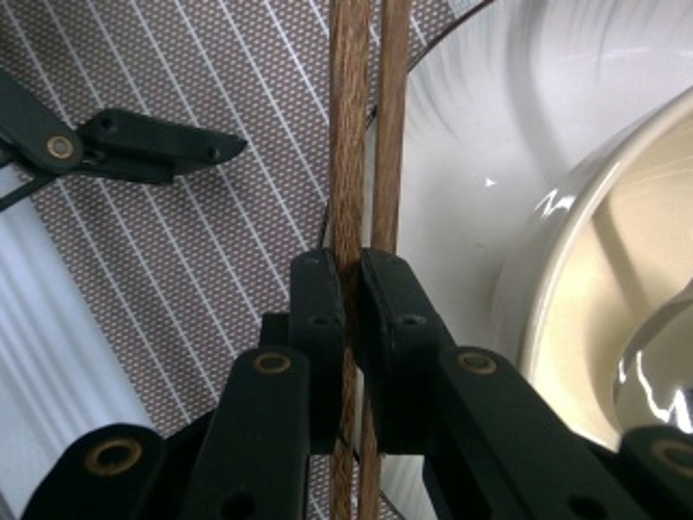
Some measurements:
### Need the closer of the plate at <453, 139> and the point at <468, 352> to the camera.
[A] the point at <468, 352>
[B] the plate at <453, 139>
A

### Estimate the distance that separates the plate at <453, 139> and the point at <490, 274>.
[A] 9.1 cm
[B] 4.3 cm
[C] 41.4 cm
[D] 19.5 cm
B

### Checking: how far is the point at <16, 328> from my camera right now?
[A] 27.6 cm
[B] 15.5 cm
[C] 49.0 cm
B

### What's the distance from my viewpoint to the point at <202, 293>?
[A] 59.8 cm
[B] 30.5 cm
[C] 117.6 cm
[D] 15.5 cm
D

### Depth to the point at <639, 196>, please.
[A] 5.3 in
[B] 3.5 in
A

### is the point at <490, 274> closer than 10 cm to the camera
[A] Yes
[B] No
B

